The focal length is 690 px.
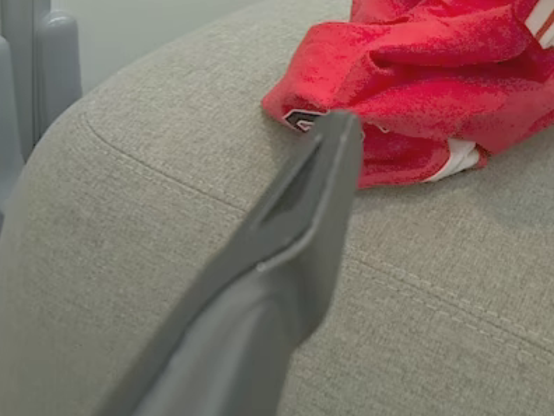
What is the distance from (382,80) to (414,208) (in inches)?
2.59

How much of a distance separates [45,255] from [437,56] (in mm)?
225

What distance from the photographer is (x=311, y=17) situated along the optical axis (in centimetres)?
45.9

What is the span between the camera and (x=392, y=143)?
12.19 inches

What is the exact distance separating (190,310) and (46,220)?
1.078ft

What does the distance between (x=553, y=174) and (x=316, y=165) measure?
27.0 cm

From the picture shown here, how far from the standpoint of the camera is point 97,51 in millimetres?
740

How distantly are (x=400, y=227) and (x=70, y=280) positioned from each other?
0.168 meters

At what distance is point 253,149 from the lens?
356 millimetres

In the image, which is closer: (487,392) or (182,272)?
(487,392)

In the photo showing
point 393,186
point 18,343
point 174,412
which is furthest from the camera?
point 18,343

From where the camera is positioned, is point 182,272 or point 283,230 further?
point 182,272

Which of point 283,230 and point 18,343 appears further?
point 18,343

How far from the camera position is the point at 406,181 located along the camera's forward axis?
1.039 feet

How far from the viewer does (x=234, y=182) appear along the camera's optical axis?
0.348 metres

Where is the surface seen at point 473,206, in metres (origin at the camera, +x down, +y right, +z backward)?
(0.001, 0.092, -0.321)

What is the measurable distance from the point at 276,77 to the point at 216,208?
0.090 m

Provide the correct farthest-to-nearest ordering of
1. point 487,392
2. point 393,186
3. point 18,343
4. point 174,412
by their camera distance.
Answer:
point 18,343 > point 393,186 > point 487,392 > point 174,412

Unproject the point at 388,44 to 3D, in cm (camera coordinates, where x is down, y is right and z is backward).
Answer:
(-7.0, 4.6, -29.0)

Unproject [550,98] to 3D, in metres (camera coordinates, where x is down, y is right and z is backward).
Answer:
(-0.052, 0.133, -0.317)

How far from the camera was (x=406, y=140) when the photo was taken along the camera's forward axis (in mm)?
309

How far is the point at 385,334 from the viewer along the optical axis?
0.306 m

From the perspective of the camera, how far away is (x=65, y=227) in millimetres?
384
